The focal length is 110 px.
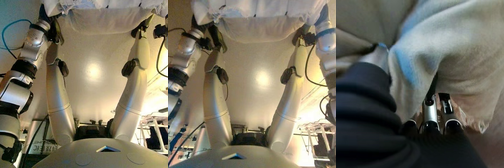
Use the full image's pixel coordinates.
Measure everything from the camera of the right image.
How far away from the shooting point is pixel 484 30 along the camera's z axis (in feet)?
0.28

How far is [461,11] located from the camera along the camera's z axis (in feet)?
0.25

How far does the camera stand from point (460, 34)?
7.8cm

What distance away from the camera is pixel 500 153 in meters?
0.26

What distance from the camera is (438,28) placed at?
75 millimetres

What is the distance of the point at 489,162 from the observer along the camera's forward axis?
266mm

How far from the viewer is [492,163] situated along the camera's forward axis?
10.40 inches

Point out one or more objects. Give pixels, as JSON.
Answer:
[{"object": "cushion", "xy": [472, 121]}]

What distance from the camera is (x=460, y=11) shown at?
7.6 centimetres
